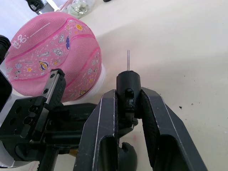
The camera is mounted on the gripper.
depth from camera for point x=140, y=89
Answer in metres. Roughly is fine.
Estimated at 0.09 m.
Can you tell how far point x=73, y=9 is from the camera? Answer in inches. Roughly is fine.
23 in from the camera.
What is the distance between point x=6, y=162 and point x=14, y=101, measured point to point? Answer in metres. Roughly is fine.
Roughly 0.05 m in a straight line.
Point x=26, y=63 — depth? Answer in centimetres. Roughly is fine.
Its depth is about 24 cm.
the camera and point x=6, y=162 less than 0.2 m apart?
yes
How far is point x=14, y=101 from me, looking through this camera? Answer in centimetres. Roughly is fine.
Depth: 13 cm.
